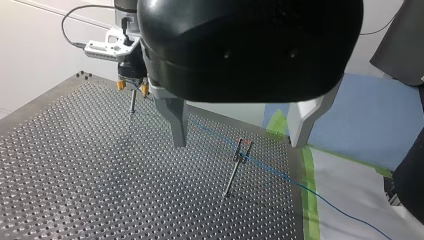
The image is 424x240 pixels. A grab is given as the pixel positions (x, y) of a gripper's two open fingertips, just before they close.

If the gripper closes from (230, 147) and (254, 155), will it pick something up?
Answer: Yes

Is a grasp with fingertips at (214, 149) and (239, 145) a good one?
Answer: No

